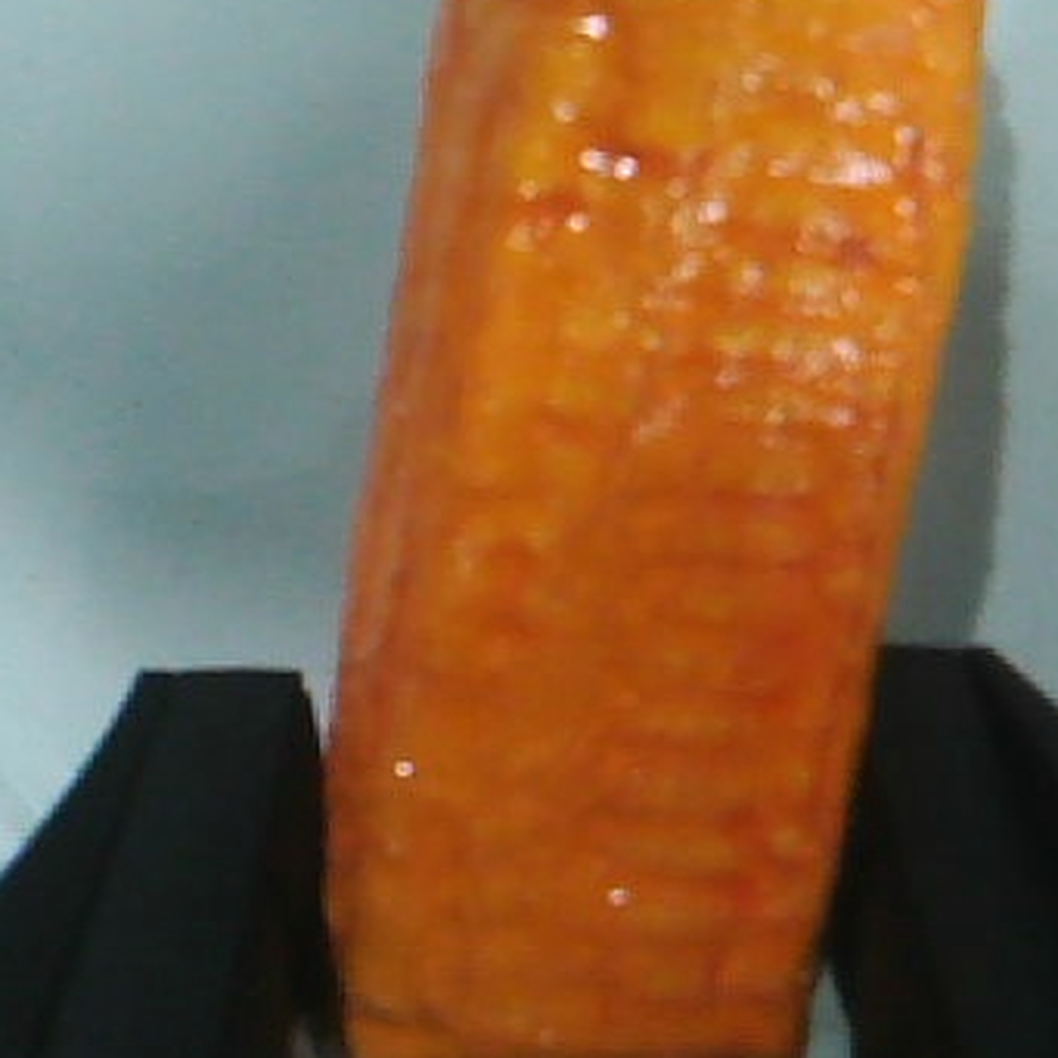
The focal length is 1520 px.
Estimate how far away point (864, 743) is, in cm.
11.2
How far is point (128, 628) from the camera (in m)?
0.17
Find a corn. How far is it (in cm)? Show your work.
Pixel: (702, 122)
Endpoints: (388, 353), (922, 437)
Size in pixels = √((922 - 388)² + (437 - 353)²) = 541 px
Real size ≈ 3.7 cm
Distance = focal length × real size / size in pixels = 1520 × 3.7 / 541 = 10.4 cm
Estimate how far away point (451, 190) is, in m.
0.10
